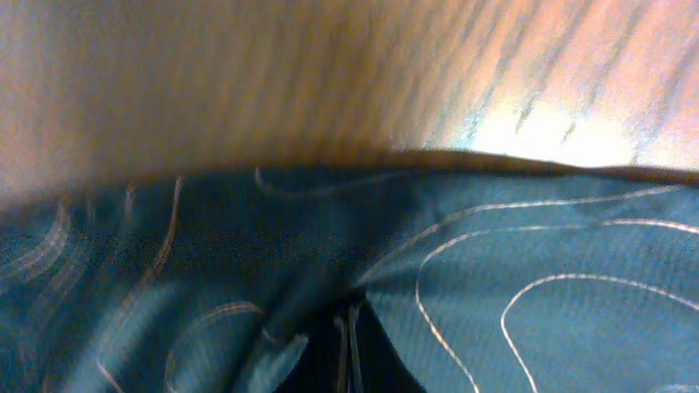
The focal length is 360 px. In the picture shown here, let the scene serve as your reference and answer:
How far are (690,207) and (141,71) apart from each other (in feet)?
0.434

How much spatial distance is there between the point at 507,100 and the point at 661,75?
31 millimetres

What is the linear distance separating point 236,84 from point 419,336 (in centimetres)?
8.3

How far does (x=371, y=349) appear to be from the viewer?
0.213ft

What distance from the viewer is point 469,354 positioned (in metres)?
0.101

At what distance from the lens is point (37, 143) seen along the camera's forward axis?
0.086m

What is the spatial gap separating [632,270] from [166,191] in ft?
0.404

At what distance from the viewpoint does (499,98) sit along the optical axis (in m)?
0.079

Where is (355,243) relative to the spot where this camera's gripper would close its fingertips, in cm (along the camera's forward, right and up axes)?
(0.1, 0.3, 2.2)

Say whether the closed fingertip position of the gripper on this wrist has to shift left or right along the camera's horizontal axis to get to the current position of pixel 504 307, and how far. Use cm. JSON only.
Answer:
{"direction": "right", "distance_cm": 4.4}

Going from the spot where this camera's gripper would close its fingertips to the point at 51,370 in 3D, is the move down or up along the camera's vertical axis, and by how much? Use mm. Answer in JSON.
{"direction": "down", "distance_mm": 20}

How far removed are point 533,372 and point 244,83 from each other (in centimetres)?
10.9

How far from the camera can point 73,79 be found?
0.261 feet

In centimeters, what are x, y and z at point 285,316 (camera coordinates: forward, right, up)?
(10.1, -1.7, -3.4)

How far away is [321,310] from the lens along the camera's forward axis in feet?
0.327

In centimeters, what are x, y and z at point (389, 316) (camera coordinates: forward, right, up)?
(10.0, 1.2, -3.4)

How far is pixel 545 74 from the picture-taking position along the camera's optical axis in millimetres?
76

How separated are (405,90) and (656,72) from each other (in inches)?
2.06

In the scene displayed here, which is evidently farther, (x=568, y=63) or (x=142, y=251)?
(x=142, y=251)

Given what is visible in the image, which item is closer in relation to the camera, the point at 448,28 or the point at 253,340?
the point at 448,28

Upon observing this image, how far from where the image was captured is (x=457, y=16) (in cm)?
7.2

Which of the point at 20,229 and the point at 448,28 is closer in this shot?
the point at 448,28

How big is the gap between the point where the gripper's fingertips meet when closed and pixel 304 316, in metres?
0.013

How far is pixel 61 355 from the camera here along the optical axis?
108mm

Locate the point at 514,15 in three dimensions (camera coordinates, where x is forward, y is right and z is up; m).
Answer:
(0.071, 0.034, 0.036)
